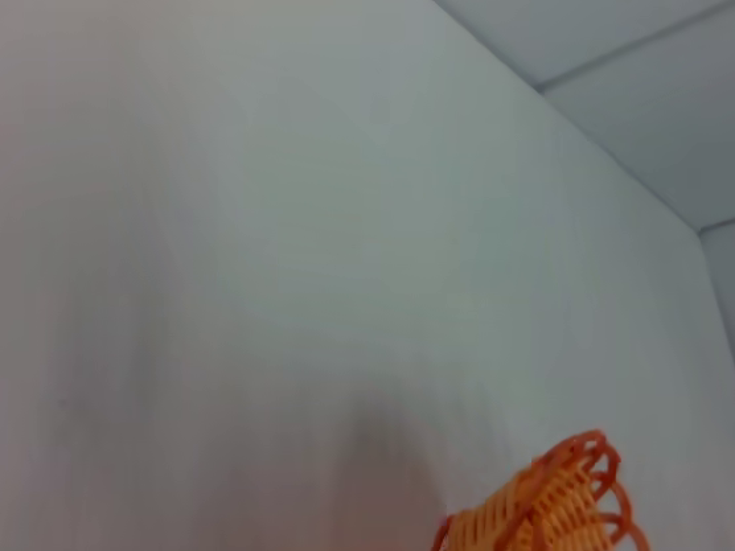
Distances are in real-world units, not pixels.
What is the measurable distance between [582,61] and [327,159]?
10.36 inches

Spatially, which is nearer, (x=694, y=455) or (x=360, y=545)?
(x=360, y=545)

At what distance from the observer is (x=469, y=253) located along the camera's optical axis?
0.392 m

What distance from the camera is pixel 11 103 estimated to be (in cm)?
20.4

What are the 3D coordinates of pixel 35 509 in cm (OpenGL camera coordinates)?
(-7.4, -5.2, -17.9)

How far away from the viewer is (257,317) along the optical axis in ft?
0.836

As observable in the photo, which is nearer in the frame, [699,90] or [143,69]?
[143,69]

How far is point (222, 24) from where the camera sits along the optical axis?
28.4 centimetres

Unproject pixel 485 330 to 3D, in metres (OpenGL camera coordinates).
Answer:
(0.056, -0.026, -0.381)

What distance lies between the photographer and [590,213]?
560mm

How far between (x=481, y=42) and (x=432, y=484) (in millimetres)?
284

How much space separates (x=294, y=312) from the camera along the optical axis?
271 mm

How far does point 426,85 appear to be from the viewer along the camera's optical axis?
406mm

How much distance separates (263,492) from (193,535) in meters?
0.029

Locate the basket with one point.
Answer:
(547, 525)

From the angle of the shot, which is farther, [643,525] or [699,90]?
[699,90]

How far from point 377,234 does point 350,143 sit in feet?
0.130

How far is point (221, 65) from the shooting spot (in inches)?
10.91
